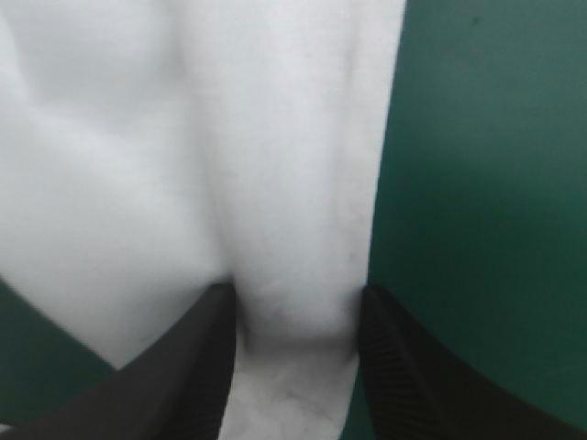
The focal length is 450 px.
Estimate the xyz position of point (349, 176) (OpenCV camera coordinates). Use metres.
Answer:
(0.014, -0.005, 0.109)

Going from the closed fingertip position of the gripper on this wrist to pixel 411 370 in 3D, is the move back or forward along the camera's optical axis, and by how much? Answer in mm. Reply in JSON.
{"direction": "back", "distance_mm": 43}

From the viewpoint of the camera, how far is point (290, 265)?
11.5 cm

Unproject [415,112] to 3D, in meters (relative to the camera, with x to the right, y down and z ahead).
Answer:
(0.027, -0.019, 0.102)

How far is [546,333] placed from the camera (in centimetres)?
12.0

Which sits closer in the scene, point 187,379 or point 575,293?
point 187,379

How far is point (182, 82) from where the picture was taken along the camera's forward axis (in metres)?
0.10

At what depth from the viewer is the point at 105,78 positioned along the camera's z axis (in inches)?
4.08

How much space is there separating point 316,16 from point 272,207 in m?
0.04

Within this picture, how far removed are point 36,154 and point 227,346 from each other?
65 millimetres

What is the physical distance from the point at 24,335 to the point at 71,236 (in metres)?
0.05

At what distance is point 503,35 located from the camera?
0.308 feet

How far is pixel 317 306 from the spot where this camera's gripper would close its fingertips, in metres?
0.007

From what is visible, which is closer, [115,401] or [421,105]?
[115,401]

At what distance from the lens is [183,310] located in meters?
0.13

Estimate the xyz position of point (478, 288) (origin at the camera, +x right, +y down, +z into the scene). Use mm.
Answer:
(48, 23, 117)

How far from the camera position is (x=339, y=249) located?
116 millimetres

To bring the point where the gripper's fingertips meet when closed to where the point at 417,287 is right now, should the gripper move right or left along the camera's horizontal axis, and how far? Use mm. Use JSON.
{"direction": "right", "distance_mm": 31}

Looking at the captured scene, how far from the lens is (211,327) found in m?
0.10

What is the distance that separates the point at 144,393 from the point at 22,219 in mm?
69

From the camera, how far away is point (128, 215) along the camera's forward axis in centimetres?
11.4

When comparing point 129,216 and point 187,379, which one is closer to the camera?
point 187,379

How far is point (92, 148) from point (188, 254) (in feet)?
0.12

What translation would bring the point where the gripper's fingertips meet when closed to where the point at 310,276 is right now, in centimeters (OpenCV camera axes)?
(0.3, -1.2, -0.6)
